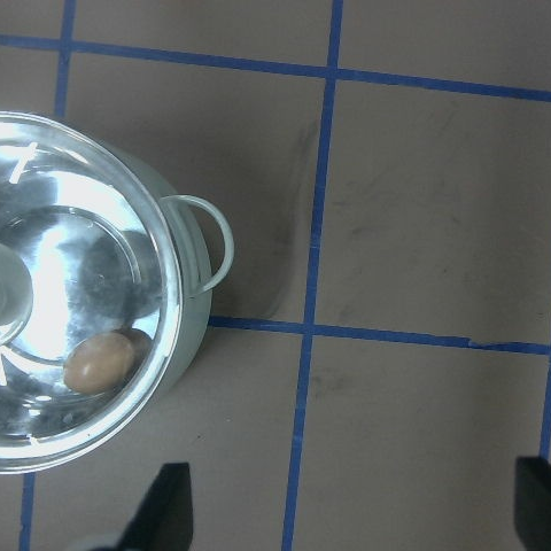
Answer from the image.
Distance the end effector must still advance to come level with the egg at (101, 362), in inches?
9.5
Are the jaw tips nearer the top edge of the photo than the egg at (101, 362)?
no
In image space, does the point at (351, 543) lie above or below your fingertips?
below
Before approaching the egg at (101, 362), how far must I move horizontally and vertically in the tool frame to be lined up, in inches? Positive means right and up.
(-6.7, -1.2)
